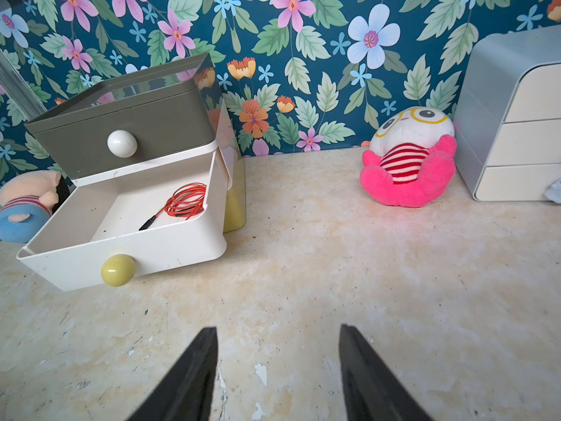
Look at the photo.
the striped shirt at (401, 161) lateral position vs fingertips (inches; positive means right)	7
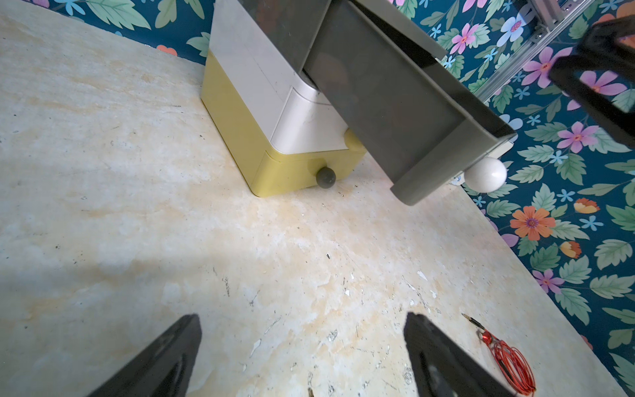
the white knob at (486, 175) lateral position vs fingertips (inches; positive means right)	6
